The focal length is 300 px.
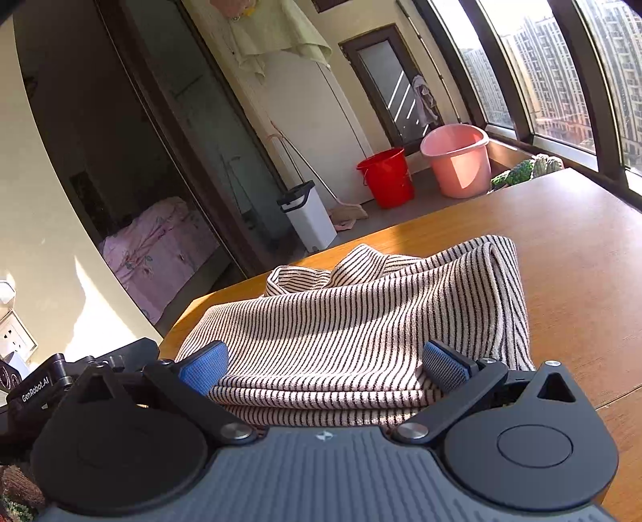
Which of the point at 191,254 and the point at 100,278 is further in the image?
the point at 191,254

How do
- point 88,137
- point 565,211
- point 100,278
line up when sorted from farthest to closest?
1. point 88,137
2. point 100,278
3. point 565,211

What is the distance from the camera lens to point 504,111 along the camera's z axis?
4.300 ft

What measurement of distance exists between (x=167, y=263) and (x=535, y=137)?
7.035 feet

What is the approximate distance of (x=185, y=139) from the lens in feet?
4.00

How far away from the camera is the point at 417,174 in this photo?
198.9cm

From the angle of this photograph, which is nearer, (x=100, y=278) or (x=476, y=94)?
(x=100, y=278)

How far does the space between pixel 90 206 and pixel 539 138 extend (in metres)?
2.53

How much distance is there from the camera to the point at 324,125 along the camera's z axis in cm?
188.9

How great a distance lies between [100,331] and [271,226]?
162.7 centimetres

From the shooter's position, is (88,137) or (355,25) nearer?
(88,137)

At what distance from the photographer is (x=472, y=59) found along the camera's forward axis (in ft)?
4.37

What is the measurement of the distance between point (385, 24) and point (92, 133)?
2.01 meters

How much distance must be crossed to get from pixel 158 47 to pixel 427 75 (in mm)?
1862

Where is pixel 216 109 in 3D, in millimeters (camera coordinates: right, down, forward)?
(-779, -1159, 1795)

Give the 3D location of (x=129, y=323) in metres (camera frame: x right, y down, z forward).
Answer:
(-0.520, 0.132, 0.660)

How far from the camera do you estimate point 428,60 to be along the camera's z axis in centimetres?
156.5

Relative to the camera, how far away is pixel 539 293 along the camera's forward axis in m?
0.15

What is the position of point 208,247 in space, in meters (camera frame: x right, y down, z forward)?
(-0.856, -0.190, 2.056)

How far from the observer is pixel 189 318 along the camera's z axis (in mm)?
423

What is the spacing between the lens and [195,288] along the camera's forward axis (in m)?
1.83

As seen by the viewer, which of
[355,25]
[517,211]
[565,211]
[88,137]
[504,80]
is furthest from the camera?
[355,25]

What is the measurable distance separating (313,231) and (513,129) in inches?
53.03
